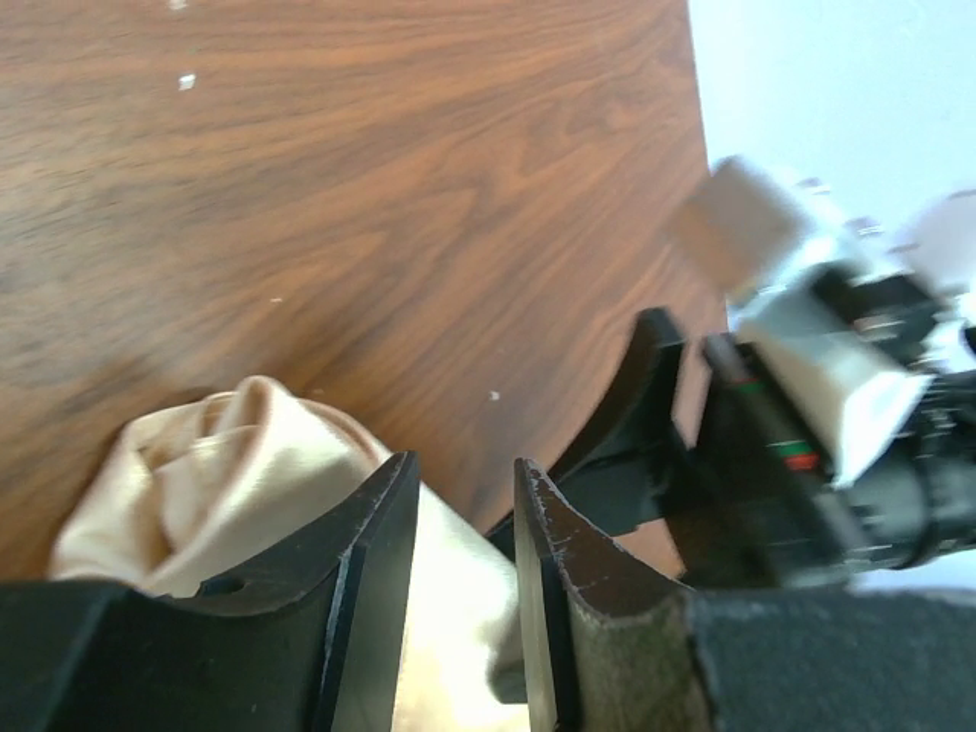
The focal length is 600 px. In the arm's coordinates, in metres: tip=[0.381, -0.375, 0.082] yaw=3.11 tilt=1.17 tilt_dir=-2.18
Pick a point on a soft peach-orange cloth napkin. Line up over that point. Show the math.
Soft peach-orange cloth napkin: pixel (208, 481)
Where the gripper would land: (304, 451)
Offset right in the image ~ -0.045 m
Offset up in the image ~ -0.002 m
Image right, in the arm's axes = (cos(yaw), sin(yaw)) = (cos(3.11), sin(3.11)) = (-1.000, 0.032)
Image up, in the arm's axes = (-sin(yaw), cos(yaw)) = (-0.032, -1.000)
Move = offset right * image right + offset up * image up = -0.045 * (-1.000, 0.032) + (-0.002) * (-0.032, -1.000) = (0.045, 0.001) m
Target = tip + move = (0.381, -0.375) + (0.045, 0.001) = (0.426, -0.374) m
Distance to move = sqrt(0.045**2 + 0.001**2) = 0.045 m
Lined up before the move (within 0.02 m)? 0.045 >= 0.02, so no
